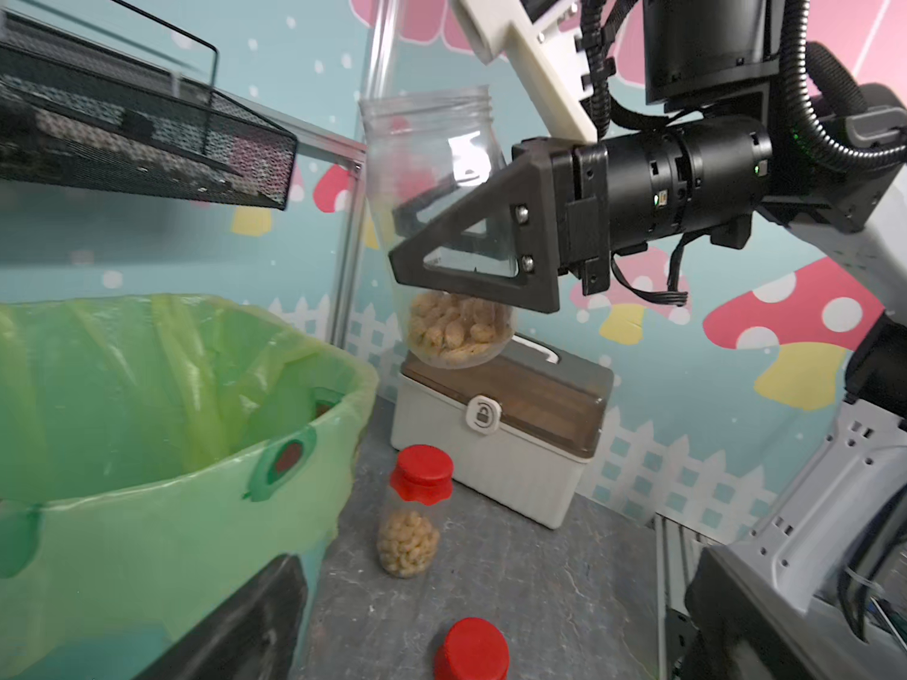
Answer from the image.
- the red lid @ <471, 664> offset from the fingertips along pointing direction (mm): 146
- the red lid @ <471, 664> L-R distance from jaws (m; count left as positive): +0.021
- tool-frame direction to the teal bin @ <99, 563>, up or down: down
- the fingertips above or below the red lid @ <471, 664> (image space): above
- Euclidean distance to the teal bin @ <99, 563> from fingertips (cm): 16.3
